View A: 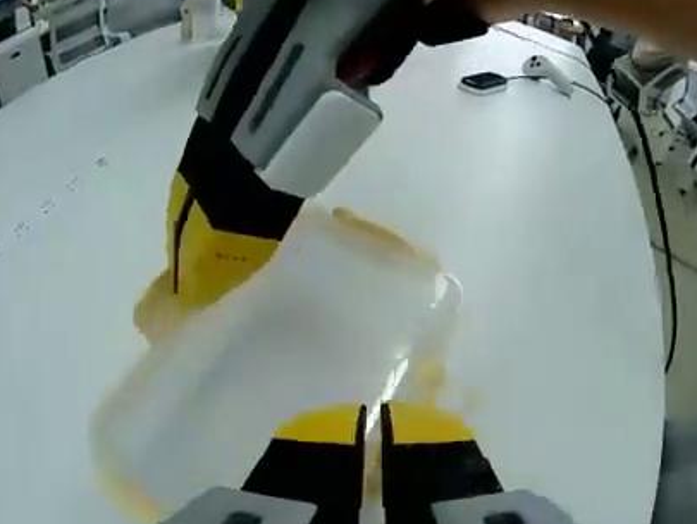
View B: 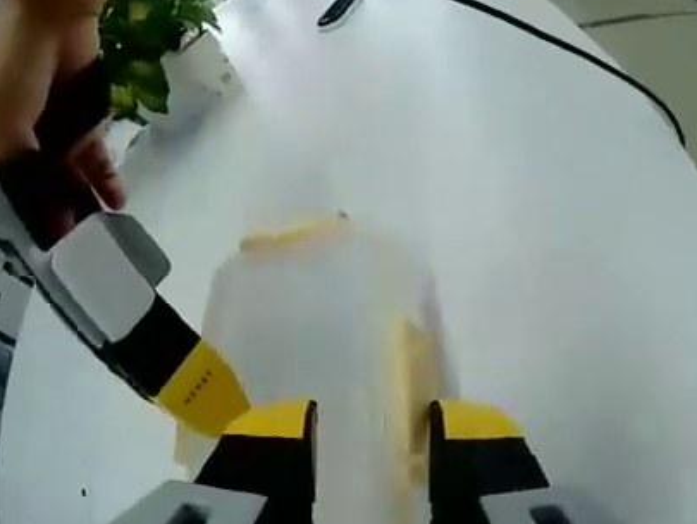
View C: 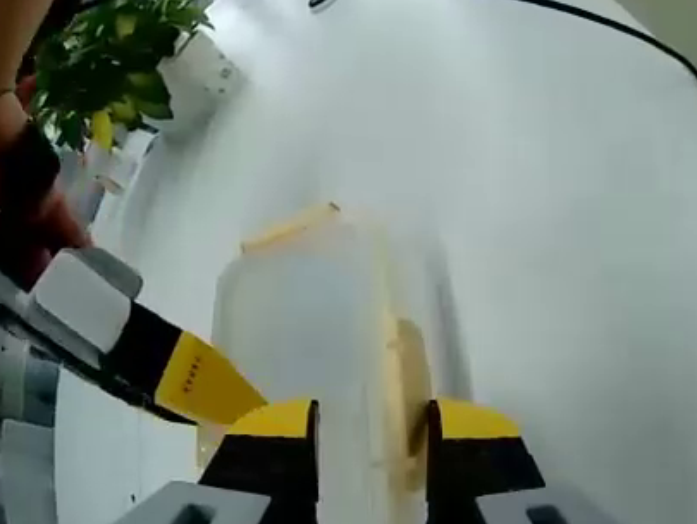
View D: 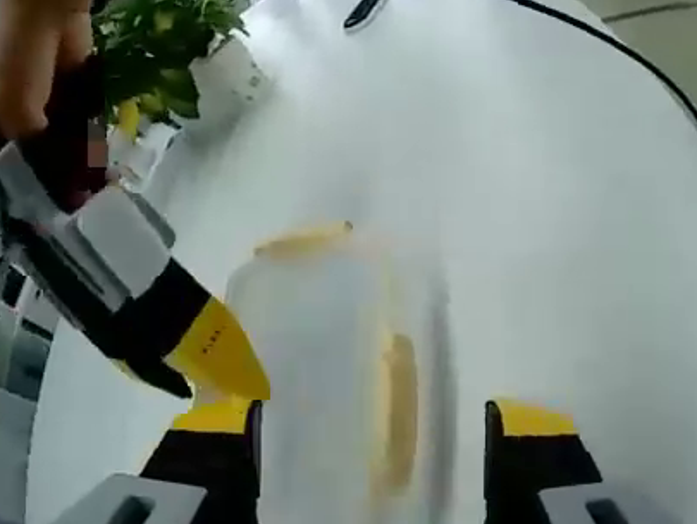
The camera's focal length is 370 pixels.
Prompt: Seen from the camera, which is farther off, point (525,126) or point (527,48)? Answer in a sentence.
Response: Point (527,48) is the more distant one.

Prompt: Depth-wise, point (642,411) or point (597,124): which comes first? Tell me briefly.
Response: Going with point (642,411).

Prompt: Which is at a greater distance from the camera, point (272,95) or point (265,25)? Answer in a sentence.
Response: Point (265,25) is deeper.

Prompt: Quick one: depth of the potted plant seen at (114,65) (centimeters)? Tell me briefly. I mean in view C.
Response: Approximately 38.1 cm.

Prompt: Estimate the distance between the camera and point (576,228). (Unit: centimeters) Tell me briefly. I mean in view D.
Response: Roughly 18.2 cm from the viewpoint.

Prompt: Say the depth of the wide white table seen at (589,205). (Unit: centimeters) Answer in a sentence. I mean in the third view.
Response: I'd say 16.0 cm.

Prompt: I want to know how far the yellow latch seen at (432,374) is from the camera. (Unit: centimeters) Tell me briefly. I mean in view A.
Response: Approximately 21.8 cm.

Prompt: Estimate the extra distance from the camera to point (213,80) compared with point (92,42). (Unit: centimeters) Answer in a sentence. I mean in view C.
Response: My estimate is 13.7 cm.

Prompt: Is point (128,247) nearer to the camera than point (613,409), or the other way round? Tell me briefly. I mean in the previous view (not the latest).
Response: Point (613,409), by the look of it.

